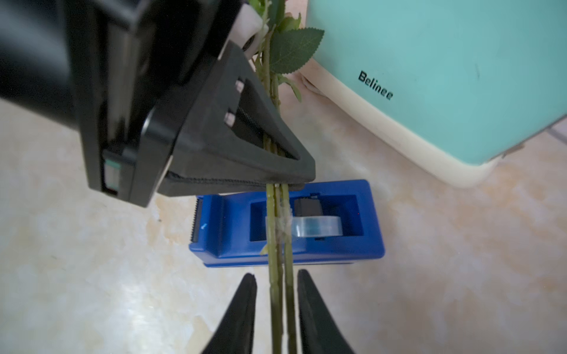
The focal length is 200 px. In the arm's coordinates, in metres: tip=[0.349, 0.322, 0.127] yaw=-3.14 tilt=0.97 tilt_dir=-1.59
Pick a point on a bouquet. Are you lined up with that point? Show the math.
Bouquet: pixel (270, 199)
Where the gripper would land, going straight down: (277, 283)
Offset right in the picture: about -0.005 m
Offset up in the picture: about 0.038 m
Picture right, in the arm's axes = (cos(yaw), sin(yaw)) = (cos(-3.14), sin(-3.14)) = (-1.000, -0.002)
Picture up, in the arm's axes = (-sin(yaw), cos(yaw)) = (0.002, -1.000)
Move = offset right * picture right + offset up * picture up = -0.005 * (-1.000, -0.002) + 0.038 * (0.002, -1.000) = (0.005, -0.038) m
Goal = tip + move = (0.349, 0.322) + (0.005, -0.038) = (0.354, 0.284) m
Distance to move = sqrt(0.005^2 + (-0.038)^2) = 0.038 m
Lined up (within 0.02 m)? 0.038 >= 0.02, so no
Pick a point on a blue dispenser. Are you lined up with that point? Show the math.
Blue dispenser: pixel (368, 214)
Where the gripper would land, going straight down: (277, 283)
Offset right in the picture: about 0.073 m
Offset up in the picture: about 0.048 m
Picture right, in the arm's axes = (cos(yaw), sin(yaw)) = (cos(-3.14), sin(-3.14)) = (-1.000, -0.002)
Picture up, in the arm's axes = (-sin(yaw), cos(yaw)) = (0.002, -1.000)
Move = offset right * picture right + offset up * picture up = 0.073 * (-1.000, -0.002) + 0.048 * (0.002, -1.000) = (-0.073, -0.048) m
Goal = tip + move = (0.349, 0.322) + (-0.073, -0.048) = (0.276, 0.274) m
Distance to move = sqrt((-0.073)^2 + (-0.048)^2) = 0.087 m
Lined up (within 0.02 m)? 0.087 >= 0.02, so no
